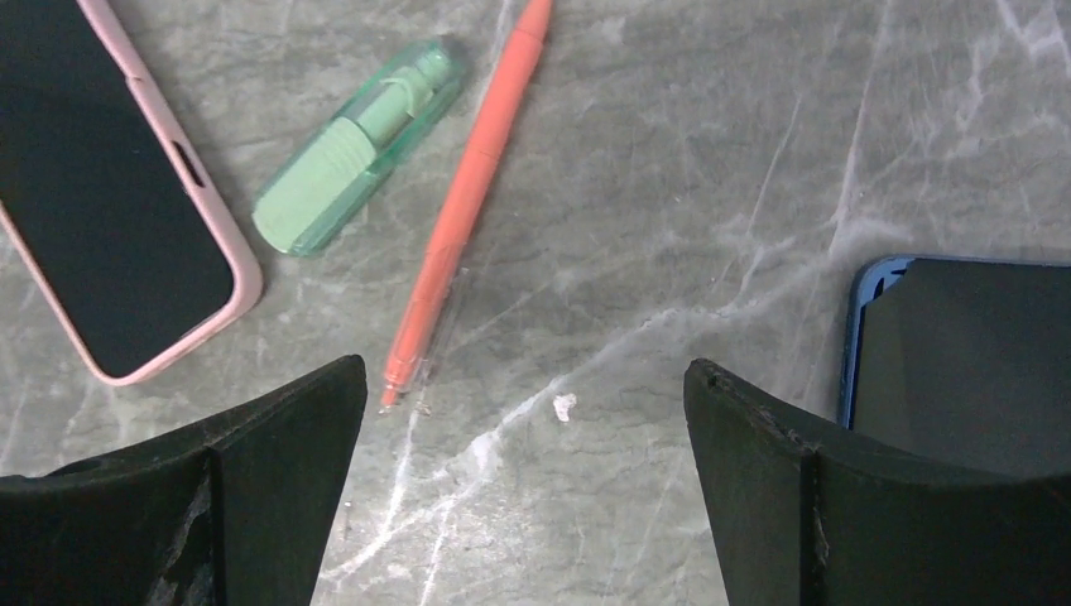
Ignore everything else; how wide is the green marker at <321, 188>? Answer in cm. 2.5
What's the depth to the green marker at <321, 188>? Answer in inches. 7.0
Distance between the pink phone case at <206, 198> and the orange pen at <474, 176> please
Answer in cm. 9.6
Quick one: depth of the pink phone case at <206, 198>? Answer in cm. 18.7
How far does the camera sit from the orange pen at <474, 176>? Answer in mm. 172
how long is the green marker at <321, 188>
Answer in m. 0.086
